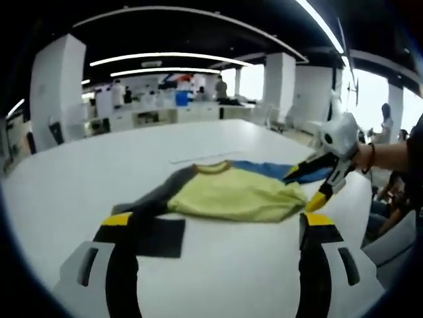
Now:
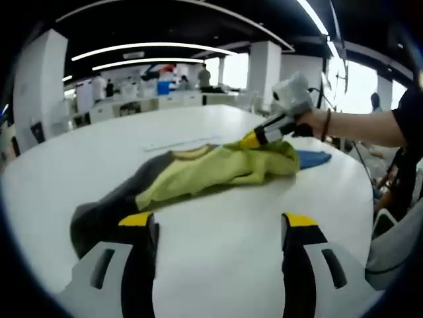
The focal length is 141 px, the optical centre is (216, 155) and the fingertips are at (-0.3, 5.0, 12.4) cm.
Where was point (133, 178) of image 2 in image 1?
[163, 187]
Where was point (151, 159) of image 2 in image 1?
[177, 171]
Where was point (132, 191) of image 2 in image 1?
[164, 197]
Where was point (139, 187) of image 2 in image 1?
[169, 195]
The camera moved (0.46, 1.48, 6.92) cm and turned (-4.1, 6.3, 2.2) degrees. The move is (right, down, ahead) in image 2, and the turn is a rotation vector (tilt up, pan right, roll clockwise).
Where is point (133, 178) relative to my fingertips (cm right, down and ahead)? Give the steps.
Same point in image 1: (163, 187)
Lens distortion: too large to triangulate
Depth by eye ≈ 25.0 cm
Right of the camera ≈ -17.1 cm
Down from the camera ≈ 4.7 cm
Offset = (right, down, depth) − fingertips = (-17.1, 4.7, 25.0) − (-0.3, 5.0, 12.4) = (-16.8, -0.3, 12.6) cm
Between the fingers? no
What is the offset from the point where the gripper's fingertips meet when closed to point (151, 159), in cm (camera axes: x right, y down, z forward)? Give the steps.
Same point in image 1: (177, 171)
Lens distortion: small
Corrected for the turn = (177, 171) rotated by (4.1, -6.3, -2.2) degrees = (160, 163)
Shift in x = 160 − 151 = 9 px, too small to triangulate
Depth by eye ≈ 32.1 cm
Right of the camera ≈ -16.2 cm
Down from the camera ≈ 0.9 cm
Offset = (right, down, depth) − fingertips = (-16.2, 0.9, 32.1) − (-0.3, 5.0, 12.4) = (-15.9, -4.1, 19.7) cm
Between the fingers? no
